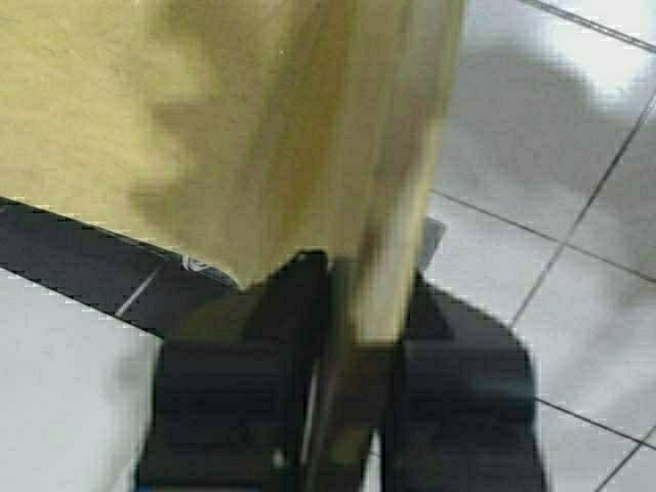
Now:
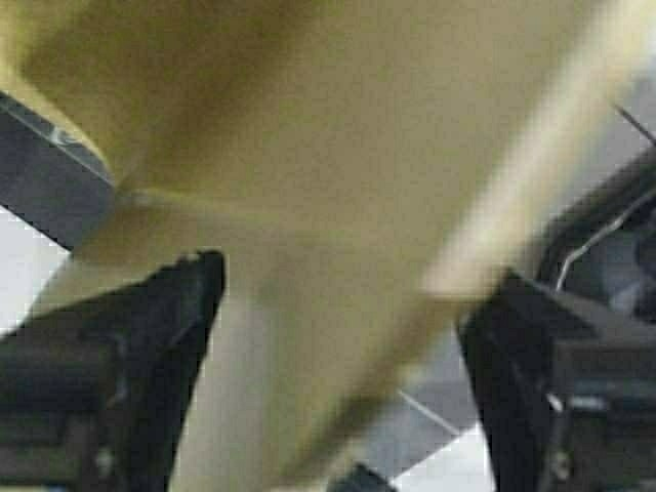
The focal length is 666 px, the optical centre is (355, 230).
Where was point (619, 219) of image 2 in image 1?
out of view
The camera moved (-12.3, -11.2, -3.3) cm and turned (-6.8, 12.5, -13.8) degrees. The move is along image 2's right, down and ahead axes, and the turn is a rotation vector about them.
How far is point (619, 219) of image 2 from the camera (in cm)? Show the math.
Match in image 1: out of view, so can't triangulate
Depth by eye: about 89.5 cm
